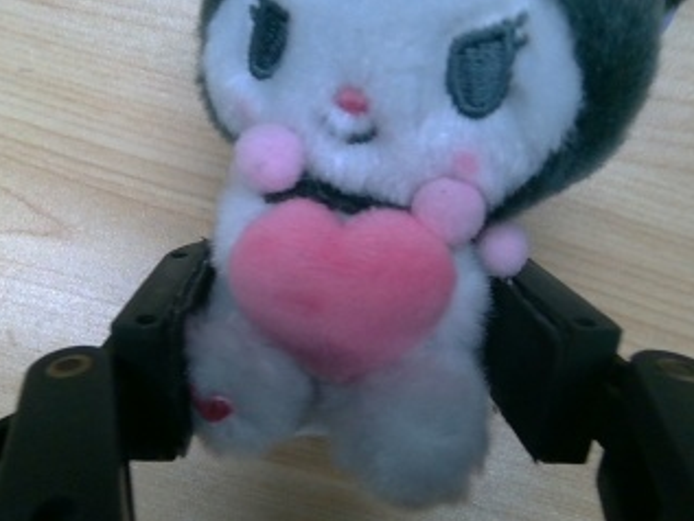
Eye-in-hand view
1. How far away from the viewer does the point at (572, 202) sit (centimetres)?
Estimated at 11.7 centimetres.
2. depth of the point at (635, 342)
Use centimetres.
Roughly 12.1 centimetres.
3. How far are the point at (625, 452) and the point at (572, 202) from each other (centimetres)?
approx 6.6 centimetres
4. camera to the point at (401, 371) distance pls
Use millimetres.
Estimated at 70 millimetres.
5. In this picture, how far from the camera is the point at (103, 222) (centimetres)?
10.7 centimetres, roughly.
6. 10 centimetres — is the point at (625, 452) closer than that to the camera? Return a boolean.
True
